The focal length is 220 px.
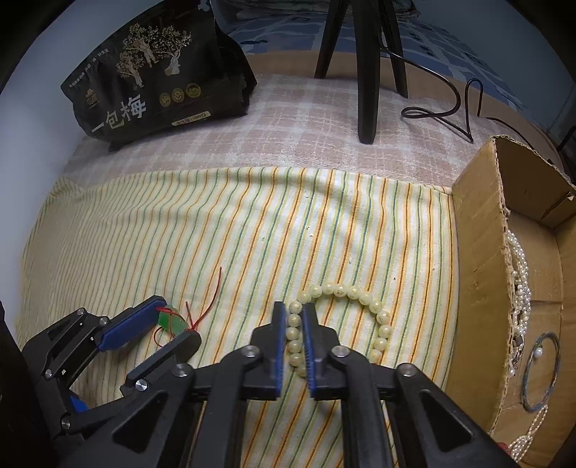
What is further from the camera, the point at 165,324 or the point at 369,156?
the point at 369,156

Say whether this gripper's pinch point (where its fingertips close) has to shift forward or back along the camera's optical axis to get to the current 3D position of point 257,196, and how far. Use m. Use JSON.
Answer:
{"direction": "forward", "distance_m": 0.019}

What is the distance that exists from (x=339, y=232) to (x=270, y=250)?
43 millimetres

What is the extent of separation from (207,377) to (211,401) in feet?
0.05

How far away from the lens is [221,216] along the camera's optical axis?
0.481 feet

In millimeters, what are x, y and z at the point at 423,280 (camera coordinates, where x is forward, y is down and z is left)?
(116, 19, -81)

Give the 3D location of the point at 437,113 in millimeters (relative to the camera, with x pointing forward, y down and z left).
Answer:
(159, -142, -154)

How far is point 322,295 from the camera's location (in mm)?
123

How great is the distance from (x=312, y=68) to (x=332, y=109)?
10.9 cm

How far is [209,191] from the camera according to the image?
0.16 m

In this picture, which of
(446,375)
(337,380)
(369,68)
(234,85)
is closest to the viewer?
(337,380)

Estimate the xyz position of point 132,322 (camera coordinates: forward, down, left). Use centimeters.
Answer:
(11.2, 4.7, 10.2)

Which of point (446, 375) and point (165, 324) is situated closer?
point (446, 375)

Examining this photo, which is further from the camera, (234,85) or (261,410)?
(234,85)

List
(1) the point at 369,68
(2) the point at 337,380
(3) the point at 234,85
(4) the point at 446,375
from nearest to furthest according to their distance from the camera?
(2) the point at 337,380 → (4) the point at 446,375 → (1) the point at 369,68 → (3) the point at 234,85

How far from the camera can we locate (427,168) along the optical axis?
0.14 meters

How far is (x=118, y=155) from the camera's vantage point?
0.21 meters

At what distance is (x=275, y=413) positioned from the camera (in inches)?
4.01

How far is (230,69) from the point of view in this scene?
0.480 ft

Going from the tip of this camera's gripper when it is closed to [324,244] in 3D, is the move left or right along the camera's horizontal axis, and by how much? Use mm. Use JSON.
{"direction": "right", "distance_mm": 20}

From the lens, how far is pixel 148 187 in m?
0.17

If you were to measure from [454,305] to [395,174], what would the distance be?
102 mm

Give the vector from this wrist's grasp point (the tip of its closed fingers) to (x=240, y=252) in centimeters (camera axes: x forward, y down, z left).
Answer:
(0.7, -3.5, 3.2)

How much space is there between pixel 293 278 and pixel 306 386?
0.06 m

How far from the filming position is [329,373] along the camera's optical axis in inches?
2.81

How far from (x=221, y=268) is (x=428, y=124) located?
22.9 cm

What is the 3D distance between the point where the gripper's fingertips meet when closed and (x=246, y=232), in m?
0.06
